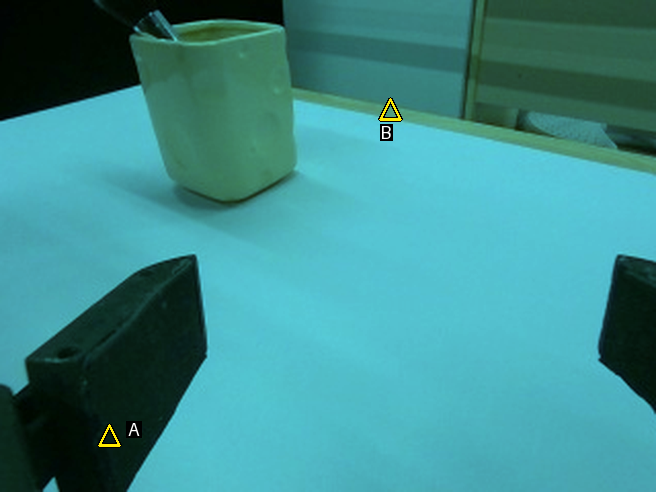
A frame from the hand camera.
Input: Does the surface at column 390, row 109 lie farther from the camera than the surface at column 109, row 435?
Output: yes
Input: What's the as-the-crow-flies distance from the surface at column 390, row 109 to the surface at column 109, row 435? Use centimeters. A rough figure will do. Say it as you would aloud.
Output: fifty-three centimetres
